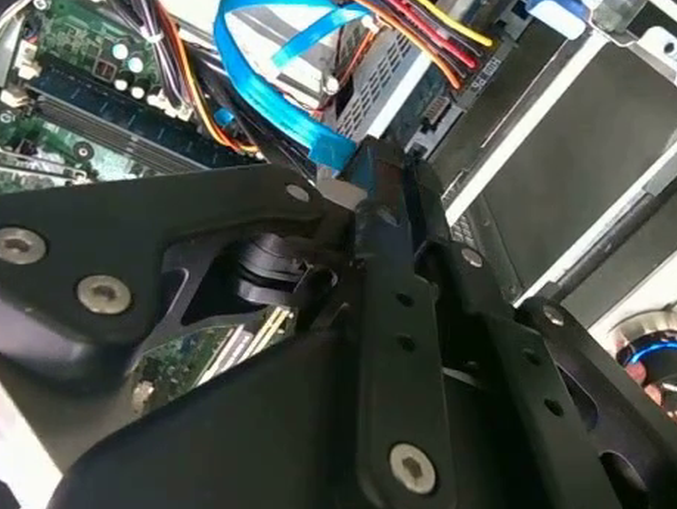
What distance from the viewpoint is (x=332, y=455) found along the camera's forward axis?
69mm

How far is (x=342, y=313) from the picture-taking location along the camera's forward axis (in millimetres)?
92

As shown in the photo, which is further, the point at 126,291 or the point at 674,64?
the point at 674,64

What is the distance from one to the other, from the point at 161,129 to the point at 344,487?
0.924 ft

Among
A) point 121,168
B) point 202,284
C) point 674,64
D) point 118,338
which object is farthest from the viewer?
point 121,168

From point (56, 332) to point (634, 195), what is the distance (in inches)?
6.98

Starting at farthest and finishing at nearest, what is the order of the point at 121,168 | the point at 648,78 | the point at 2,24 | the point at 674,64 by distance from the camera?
the point at 121,168
the point at 2,24
the point at 648,78
the point at 674,64

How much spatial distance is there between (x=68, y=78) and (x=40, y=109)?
0.087 feet

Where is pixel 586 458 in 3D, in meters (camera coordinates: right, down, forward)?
(0.033, 0.027, 0.078)

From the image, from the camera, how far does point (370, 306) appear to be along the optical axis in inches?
3.40

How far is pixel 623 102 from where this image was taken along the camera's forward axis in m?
0.230

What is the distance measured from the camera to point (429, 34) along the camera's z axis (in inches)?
6.46

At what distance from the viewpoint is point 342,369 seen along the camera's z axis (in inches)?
3.16

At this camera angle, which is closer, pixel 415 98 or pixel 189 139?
pixel 415 98

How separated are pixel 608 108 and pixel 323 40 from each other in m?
0.149

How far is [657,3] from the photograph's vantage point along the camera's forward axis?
5.79 inches

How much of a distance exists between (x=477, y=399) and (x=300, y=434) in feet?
0.106

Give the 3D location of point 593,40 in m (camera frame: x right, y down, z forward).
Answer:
(0.076, -0.063, 0.167)

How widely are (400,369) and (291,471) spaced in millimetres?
19

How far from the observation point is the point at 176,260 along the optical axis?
0.090 m

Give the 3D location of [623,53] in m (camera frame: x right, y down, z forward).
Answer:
(0.123, -0.087, 0.244)

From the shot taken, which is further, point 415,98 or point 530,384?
point 415,98

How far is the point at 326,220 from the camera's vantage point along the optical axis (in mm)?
112
